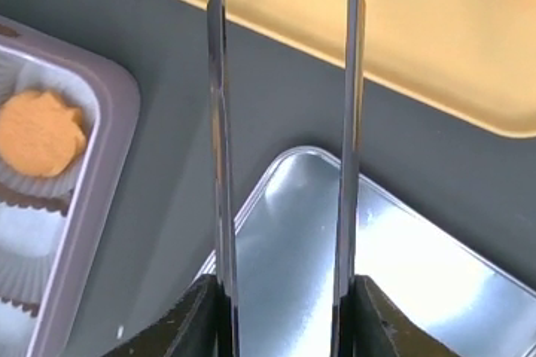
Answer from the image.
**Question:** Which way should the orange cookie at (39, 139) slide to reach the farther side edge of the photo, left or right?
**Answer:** right

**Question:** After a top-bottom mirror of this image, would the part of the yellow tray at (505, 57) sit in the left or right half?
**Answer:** right

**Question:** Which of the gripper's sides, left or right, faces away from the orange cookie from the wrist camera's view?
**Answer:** right

